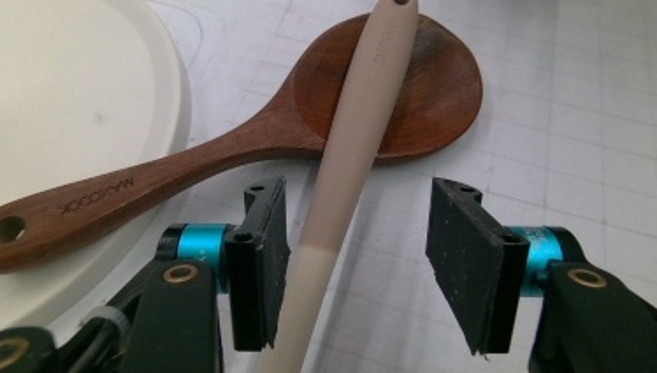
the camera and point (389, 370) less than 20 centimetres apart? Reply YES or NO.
YES
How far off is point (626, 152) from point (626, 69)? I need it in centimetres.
approximately 5.2 centimetres
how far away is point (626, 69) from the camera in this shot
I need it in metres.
approximately 0.197 metres
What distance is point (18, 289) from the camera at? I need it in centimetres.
approximately 13.1 centimetres
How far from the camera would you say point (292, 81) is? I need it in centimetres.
approximately 16.0 centimetres
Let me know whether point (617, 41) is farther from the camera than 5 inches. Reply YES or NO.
YES
